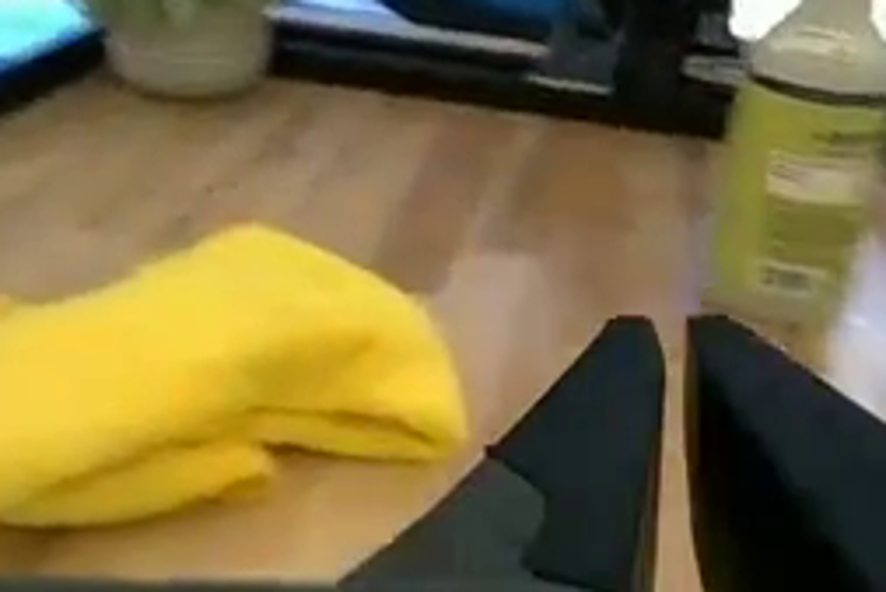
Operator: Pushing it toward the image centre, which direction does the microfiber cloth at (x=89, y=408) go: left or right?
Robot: right
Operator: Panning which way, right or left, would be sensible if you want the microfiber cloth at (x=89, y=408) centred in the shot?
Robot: left
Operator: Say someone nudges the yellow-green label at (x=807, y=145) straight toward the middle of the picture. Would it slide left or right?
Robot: left
